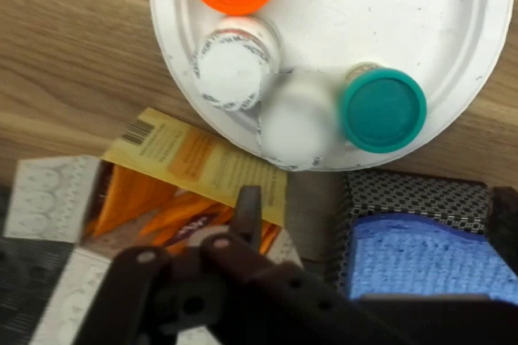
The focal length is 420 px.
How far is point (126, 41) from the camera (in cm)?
28.7
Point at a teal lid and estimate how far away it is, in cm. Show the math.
Pixel: (382, 103)
Endpoints: (383, 68), (383, 153)
Apparent size = 153 - 68 = 85 px
Real size ≈ 5.1 cm
Depth = focal length × real size / apparent size = 420 × 5.1 / 85 = 25.2 cm
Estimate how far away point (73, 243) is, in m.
0.243
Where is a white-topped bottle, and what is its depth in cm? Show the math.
Pixel: (238, 52)
Endpoints: (204, 39), (265, 80)
Apparent size = √((265 - 204)² + (80 - 39)²) = 73 px
Real size ≈ 3.5 cm
Depth = focal length × real size / apparent size = 420 × 3.5 / 73 = 20.1 cm
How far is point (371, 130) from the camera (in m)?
0.253
